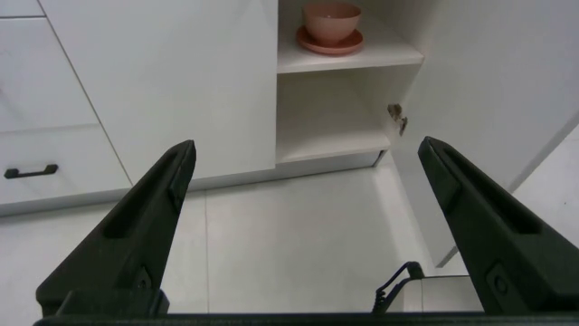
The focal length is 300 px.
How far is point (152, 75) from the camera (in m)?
0.549
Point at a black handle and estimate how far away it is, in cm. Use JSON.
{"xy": [52, 167], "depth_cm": 62.3}
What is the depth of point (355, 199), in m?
0.842
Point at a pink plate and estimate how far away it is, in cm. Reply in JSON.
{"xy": [353, 42], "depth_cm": 67.0}
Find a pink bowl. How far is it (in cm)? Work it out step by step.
Position in the image: (335, 23)
Endpoints: (304, 24), (356, 24)
Apparent span = 356 - 304 = 52 px
Physical span: about 11.6 cm
Distance = focal length * physical span / apparent span = 300 * 11.6 / 52 = 66.9 cm
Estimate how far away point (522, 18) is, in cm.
46.7
